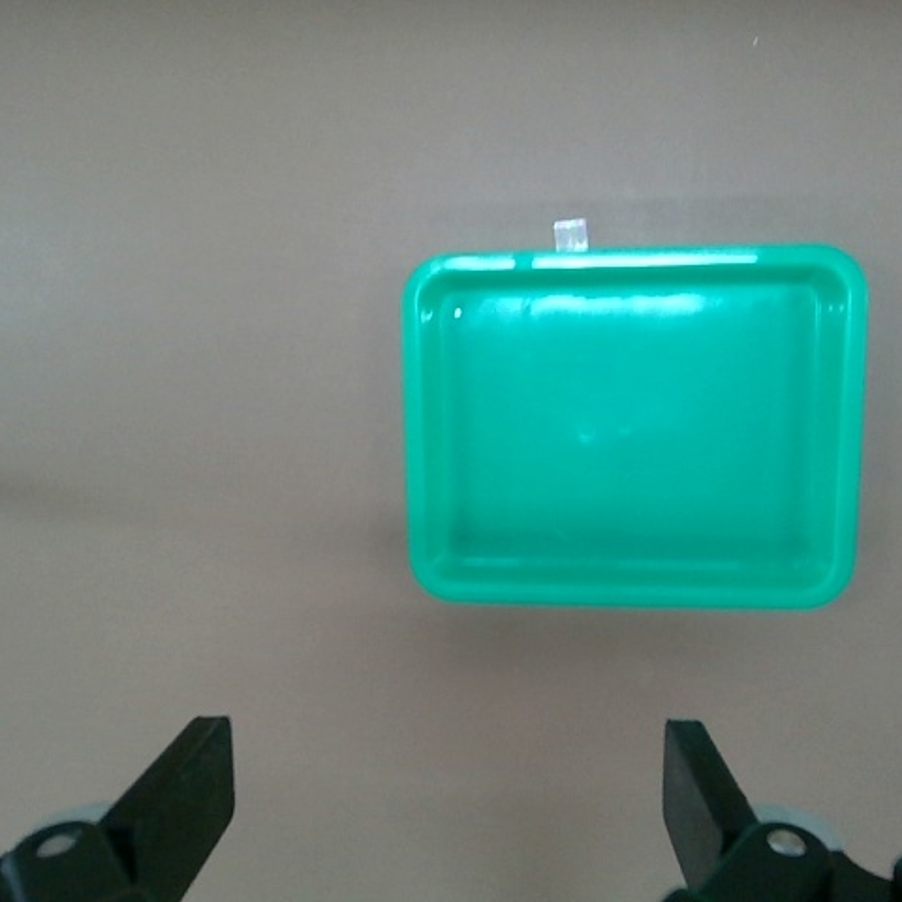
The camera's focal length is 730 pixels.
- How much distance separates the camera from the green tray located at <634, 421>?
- around 564 millimeters
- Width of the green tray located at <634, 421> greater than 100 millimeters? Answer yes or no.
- yes
